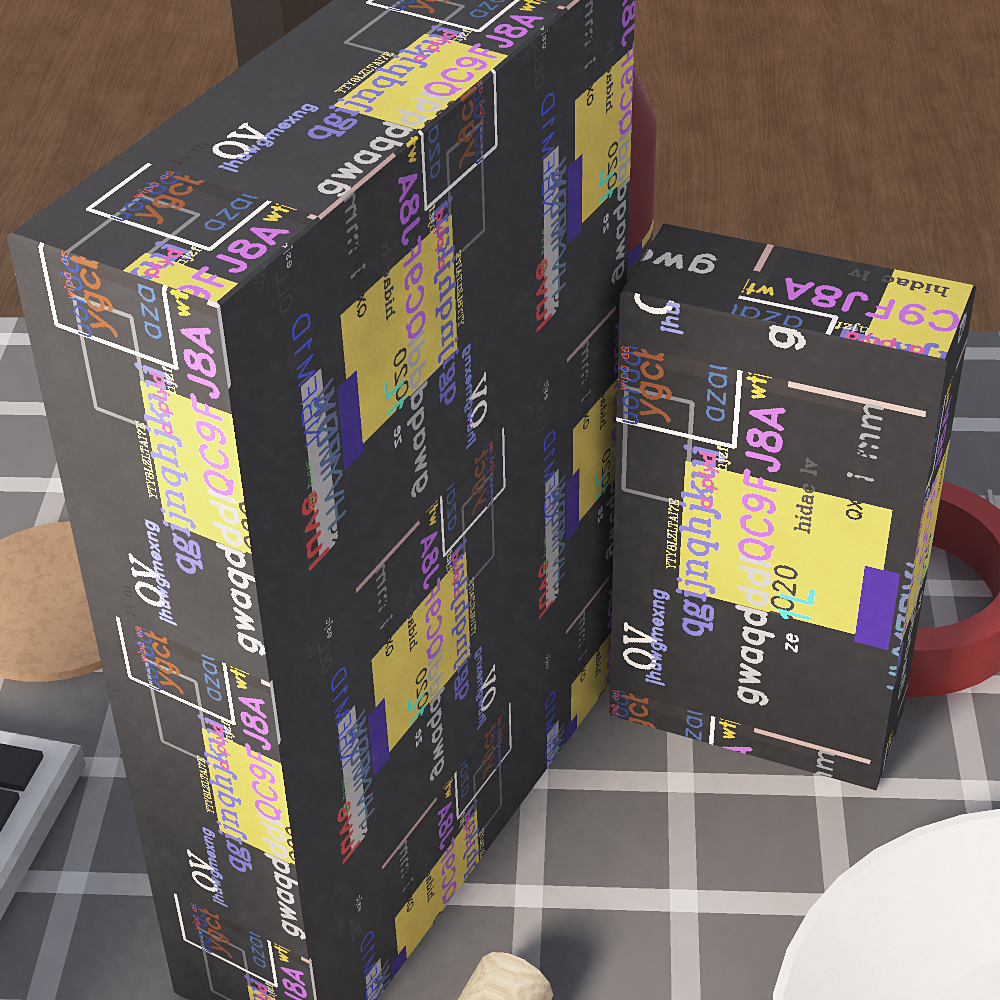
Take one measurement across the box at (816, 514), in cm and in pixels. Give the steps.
True size ≈ 10.2 cm
Edges: (615, 480), (933, 534)
Apparent size = √((933 − 615)² + (534 − 480)²) = 323 px
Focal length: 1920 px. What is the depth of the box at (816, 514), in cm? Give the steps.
Distance = focal length × true size ÷ apparent size = 1920 × 10.2 ÷ 323 = 60.6 cm
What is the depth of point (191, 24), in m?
2.778
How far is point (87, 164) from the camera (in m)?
2.488
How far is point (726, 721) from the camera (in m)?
0.668
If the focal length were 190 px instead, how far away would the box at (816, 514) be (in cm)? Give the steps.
Distance = focal length × true size ÷ apparent size = 190 × 10.2 ÷ 323 = 6.0 cm
